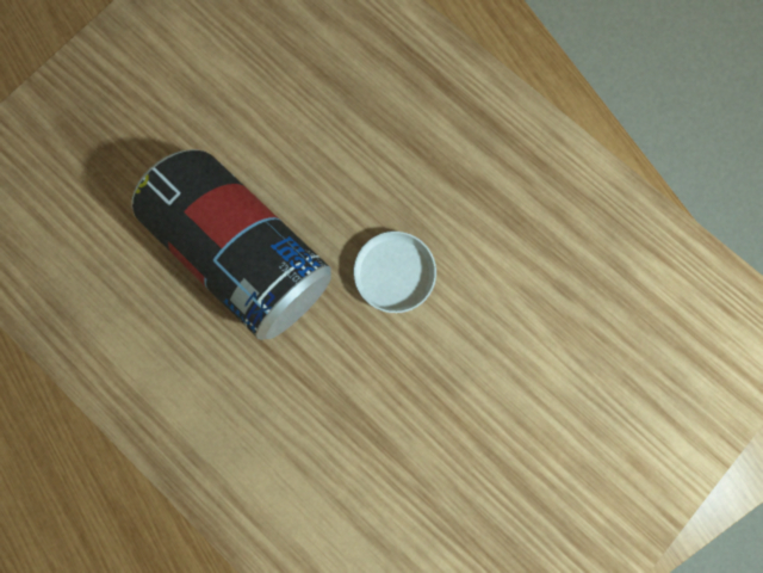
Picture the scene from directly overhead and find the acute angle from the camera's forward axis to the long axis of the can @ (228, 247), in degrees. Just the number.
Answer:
46
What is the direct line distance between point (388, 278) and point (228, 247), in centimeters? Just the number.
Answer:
11.4
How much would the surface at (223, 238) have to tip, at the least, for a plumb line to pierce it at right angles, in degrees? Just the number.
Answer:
2
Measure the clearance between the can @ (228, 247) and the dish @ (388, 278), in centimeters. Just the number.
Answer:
1.8
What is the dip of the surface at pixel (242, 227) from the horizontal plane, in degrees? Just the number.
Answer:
24
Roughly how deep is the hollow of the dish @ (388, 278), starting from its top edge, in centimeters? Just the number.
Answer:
1.0
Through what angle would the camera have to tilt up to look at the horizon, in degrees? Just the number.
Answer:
83
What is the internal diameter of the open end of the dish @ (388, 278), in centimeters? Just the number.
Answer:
5.7
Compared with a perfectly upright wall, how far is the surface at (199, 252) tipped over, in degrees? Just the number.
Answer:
62
